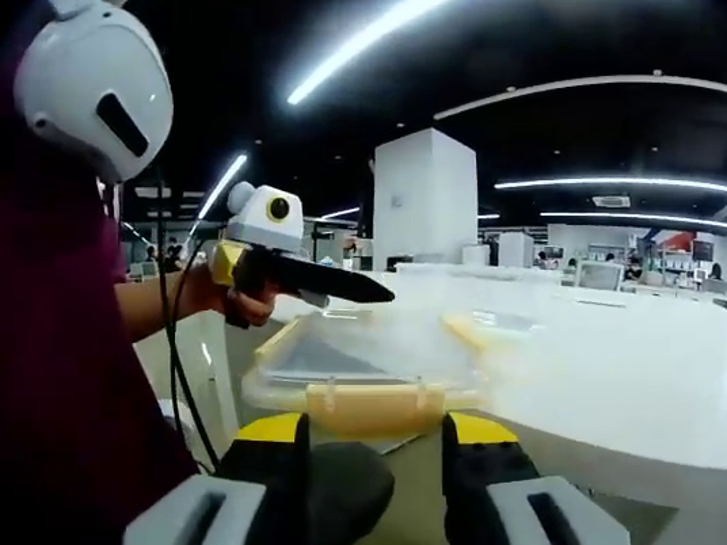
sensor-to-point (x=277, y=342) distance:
0.6 feet
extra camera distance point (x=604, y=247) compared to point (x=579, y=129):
6.1 feet
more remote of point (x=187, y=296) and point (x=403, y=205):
point (x=403, y=205)
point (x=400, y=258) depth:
10.2 feet
